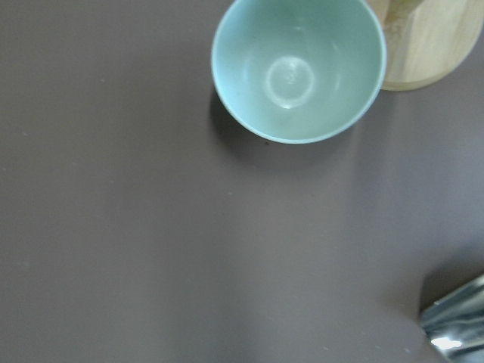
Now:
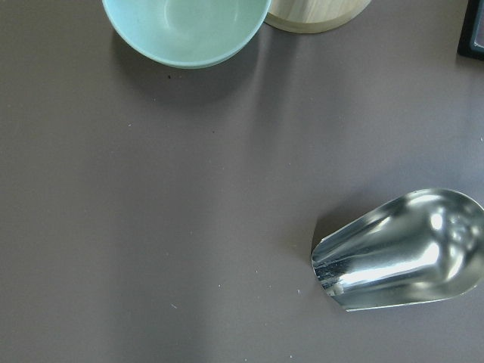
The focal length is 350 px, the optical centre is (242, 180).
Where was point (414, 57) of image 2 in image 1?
out of view
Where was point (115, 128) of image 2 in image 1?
[216, 195]
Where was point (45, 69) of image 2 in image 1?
[146, 141]
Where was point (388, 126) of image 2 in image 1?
out of view
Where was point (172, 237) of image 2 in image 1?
[276, 301]
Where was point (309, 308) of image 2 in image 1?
out of view
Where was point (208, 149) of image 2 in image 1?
[309, 212]
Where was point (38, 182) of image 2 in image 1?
[144, 251]
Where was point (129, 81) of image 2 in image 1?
[228, 148]
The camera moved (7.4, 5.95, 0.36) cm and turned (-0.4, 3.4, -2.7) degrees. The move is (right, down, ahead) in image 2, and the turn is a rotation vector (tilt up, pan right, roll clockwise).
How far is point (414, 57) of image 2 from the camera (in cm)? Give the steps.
Match in image 1: out of view, so can't triangulate
Depth ≈ 33.2 cm
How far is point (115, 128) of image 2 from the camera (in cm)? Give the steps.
Match in image 1: (216, 195)
Lens distortion: small
Corrected for the turn = (216, 195) rotated by (0.4, -3.4, 2.7) degrees = (194, 191)
Disparity in x = 194 - 115 = 79 px
Pixels from centre = 194 - 242 = -48 px
Depth = (focal length × move right - pixels from centre × move ahead) / disparity = (350 × 7.4 - (-48) × 0.36) / 79 = (2590 - (-17.28)) / 79 = 2607.28 / 79 = 33.0 cm
